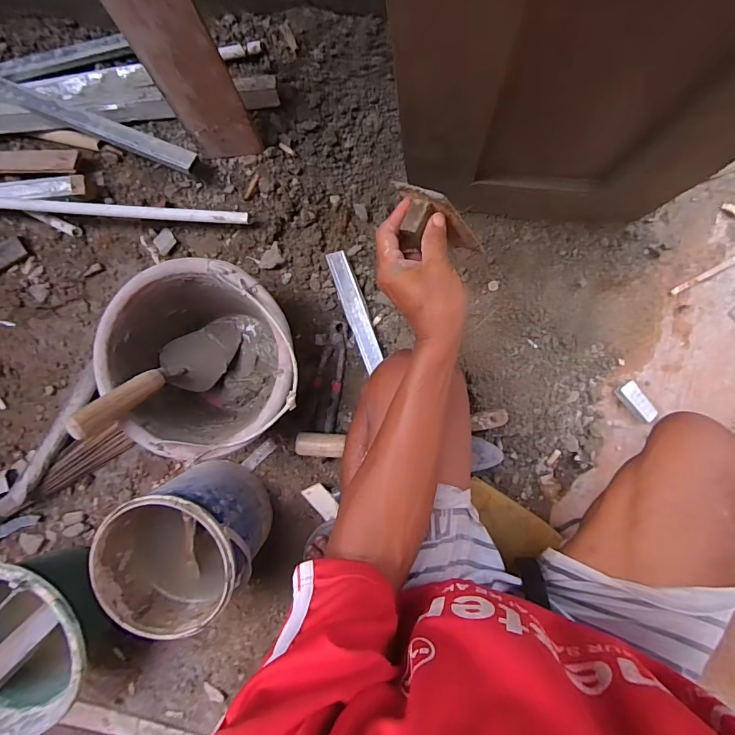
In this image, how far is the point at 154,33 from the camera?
486 millimetres

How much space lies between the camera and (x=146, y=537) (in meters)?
0.636

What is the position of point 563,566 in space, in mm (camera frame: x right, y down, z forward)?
(231, 234, 513)

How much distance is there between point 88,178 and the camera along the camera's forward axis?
684 mm

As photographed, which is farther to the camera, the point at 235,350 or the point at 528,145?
the point at 235,350

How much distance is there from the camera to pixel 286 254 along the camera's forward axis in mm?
664

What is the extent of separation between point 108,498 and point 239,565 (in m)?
0.321

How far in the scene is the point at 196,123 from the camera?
60.0 centimetres

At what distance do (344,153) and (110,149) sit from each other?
0.371 metres

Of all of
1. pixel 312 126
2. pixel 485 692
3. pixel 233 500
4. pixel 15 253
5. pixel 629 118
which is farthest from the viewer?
pixel 15 253

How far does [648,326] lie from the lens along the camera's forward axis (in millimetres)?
696

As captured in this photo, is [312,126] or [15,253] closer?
[312,126]

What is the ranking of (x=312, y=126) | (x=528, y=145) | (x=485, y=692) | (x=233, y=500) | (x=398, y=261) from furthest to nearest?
(x=312, y=126) → (x=233, y=500) → (x=528, y=145) → (x=398, y=261) → (x=485, y=692)

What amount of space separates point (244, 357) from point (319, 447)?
0.189 m

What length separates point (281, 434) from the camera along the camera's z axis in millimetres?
704

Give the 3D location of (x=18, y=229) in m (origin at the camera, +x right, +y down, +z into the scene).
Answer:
(-0.589, -0.233, 0.734)

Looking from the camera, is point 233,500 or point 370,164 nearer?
point 233,500

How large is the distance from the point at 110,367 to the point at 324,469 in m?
0.337

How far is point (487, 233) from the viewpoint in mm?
705

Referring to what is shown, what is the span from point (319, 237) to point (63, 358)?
48.7 cm

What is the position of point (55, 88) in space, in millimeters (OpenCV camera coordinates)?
(-480, -429, 669)

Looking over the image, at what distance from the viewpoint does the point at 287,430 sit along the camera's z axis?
700 mm

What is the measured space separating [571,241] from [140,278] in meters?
0.639
